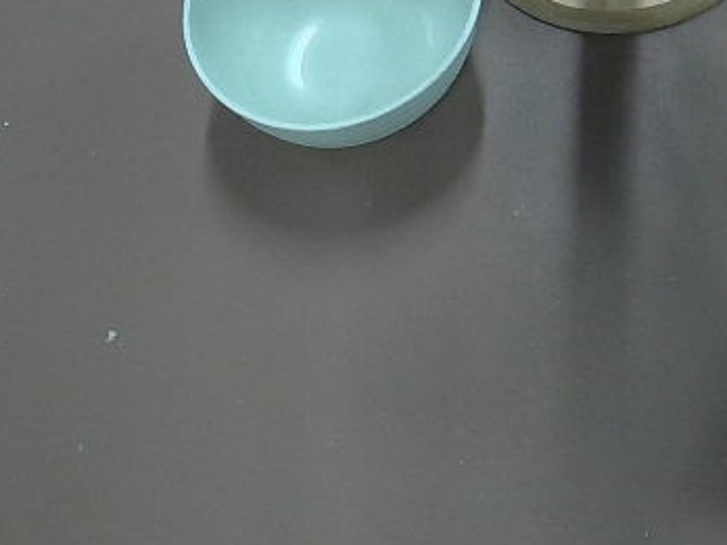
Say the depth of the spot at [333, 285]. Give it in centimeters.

43.7 centimeters

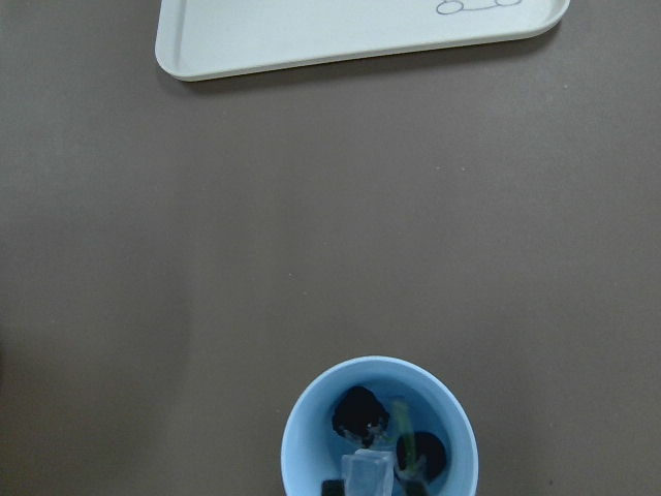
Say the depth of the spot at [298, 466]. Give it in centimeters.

20.2 centimeters

